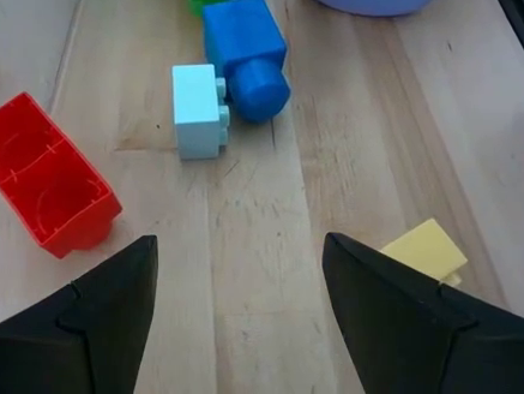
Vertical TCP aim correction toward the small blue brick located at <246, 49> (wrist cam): up
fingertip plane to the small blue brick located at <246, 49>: 9.4cm
